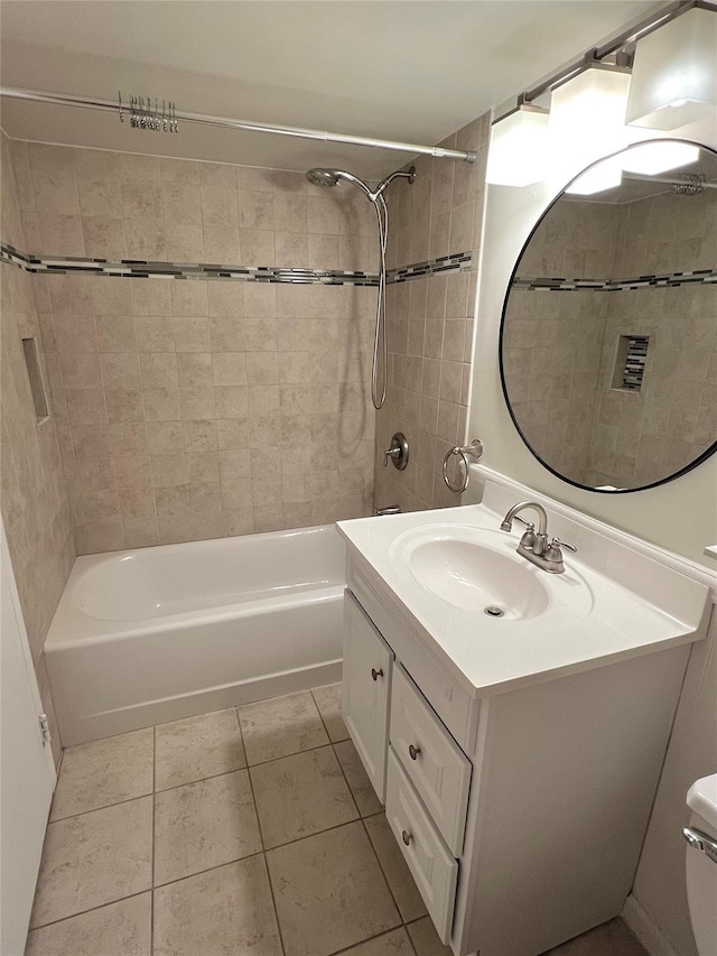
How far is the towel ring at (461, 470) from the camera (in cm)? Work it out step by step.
Edge pixels: (477, 439), (452, 493)
True size ≈ 21.3 cm
Apparent size = √((477 − 452)² + (493 − 439)²) = 60 px
Focal length ≈ 490 px
Distance = focal length × true size / apparent size = 490 × 21.3 / 60 = 173.9 cm
